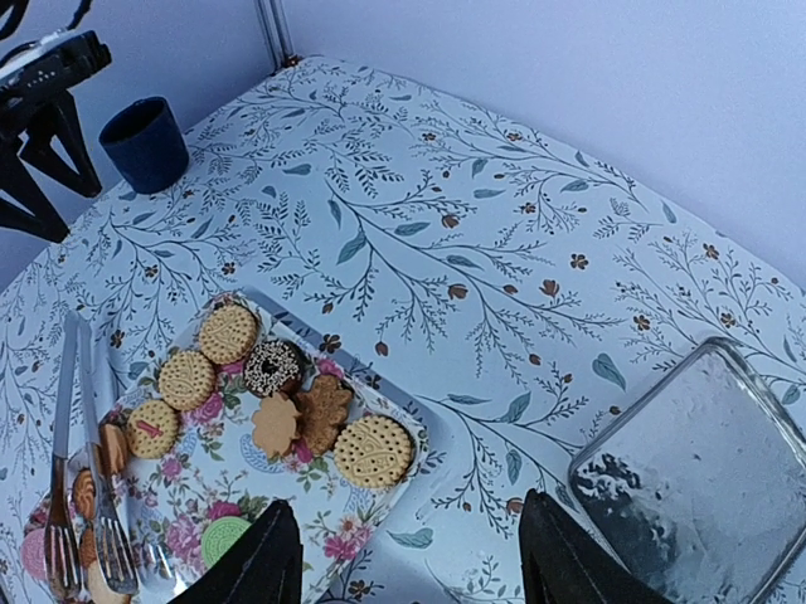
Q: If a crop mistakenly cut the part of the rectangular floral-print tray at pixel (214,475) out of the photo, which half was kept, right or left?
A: right
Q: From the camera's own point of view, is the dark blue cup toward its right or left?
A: left
